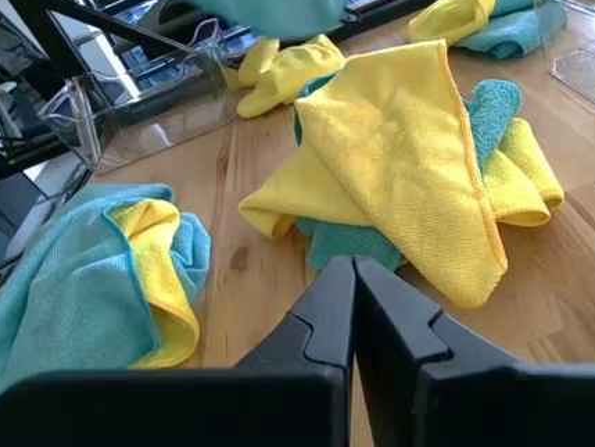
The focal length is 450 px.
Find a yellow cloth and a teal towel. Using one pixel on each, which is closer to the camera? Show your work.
Yellow cloth: at (312, 58), depth ≈ 57.6 cm
Teal towel: at (65, 317), depth ≈ 28.7 cm
Compare the depths: 28.7 < 57.6
Closer to the camera: teal towel
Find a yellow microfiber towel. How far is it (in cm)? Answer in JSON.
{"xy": [454, 17], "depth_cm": 51.6}
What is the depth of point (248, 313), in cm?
32.3
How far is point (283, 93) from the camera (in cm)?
56.9
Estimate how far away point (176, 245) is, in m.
0.370
